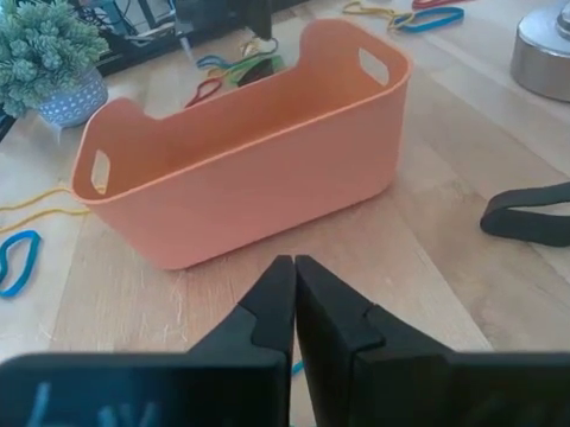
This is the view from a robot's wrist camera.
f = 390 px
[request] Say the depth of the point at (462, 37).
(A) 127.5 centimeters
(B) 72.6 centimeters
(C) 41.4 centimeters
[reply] (C)
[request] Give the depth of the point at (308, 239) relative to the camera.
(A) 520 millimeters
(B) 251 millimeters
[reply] (B)
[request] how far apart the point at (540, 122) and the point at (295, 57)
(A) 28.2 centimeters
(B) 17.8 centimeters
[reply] (A)
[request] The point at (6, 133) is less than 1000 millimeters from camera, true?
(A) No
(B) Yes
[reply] (B)
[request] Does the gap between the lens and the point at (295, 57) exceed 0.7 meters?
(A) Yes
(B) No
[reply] (B)
